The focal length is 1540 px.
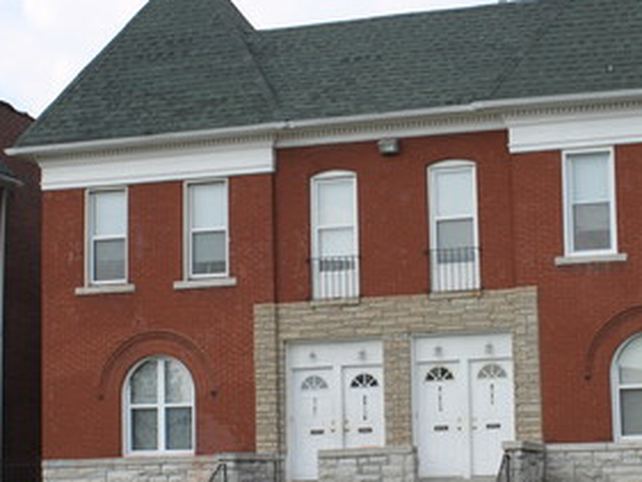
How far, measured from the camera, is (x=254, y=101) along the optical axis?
2925 centimetres

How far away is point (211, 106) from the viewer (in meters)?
29.6

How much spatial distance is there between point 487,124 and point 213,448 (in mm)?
7777

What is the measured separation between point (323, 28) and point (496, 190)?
5.84 m

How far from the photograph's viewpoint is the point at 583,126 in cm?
2680

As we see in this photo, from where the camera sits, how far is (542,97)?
1050 inches

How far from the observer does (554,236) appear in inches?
1052

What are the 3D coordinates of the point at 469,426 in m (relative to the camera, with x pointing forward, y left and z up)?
(27.11, -2.63, -3.28)

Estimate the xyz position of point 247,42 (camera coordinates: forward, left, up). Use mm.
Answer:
(31492, 1466, 4015)

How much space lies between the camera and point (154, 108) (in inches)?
1179

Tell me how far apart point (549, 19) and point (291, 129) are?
208 inches

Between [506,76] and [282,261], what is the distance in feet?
17.7

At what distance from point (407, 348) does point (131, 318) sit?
5.49m

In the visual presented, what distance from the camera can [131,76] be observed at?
101 ft

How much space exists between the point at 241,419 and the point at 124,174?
5.32 metres

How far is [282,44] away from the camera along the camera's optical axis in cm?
3124

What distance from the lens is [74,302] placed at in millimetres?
29947

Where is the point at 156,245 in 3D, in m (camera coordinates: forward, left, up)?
(29.47, 3.11, -0.09)
